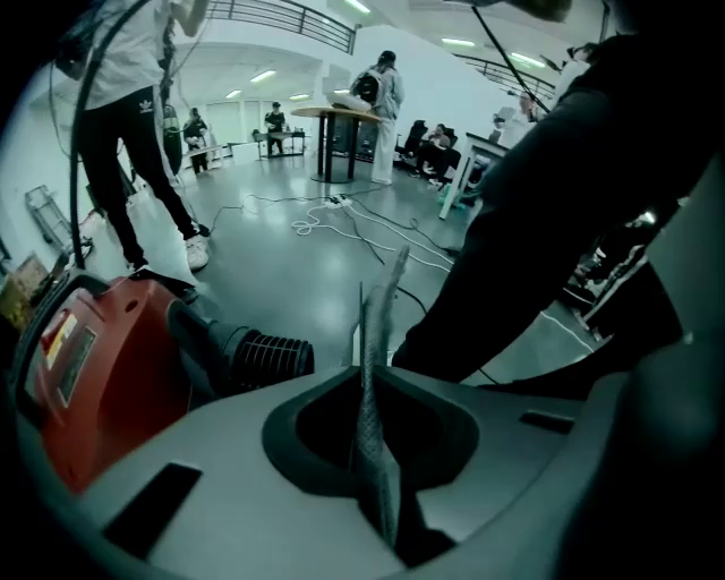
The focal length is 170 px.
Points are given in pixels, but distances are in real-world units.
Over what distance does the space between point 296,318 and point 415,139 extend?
413.9cm

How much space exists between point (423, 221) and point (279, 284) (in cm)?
120.2

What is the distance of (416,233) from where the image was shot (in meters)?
1.15

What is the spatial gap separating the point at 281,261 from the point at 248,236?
346mm

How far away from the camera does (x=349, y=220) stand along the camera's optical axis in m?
1.14

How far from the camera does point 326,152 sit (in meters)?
1.61

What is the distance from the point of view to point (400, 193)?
6.050 feet

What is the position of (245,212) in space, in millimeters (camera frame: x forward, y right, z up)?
(1071, -883, 560)

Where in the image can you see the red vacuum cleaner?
(97, 363)

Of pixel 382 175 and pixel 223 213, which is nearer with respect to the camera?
pixel 223 213

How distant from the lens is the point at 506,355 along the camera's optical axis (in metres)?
0.59

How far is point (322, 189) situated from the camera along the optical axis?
61.12 inches

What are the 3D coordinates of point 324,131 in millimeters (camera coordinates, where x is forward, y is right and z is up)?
(1588, -463, 1840)

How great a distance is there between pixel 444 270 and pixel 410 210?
2.770 feet

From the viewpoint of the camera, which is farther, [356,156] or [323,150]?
[356,156]

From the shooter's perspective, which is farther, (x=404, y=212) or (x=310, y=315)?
(x=404, y=212)

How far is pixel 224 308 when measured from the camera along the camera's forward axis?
1.790 ft

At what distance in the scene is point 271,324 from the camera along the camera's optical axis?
0.54m
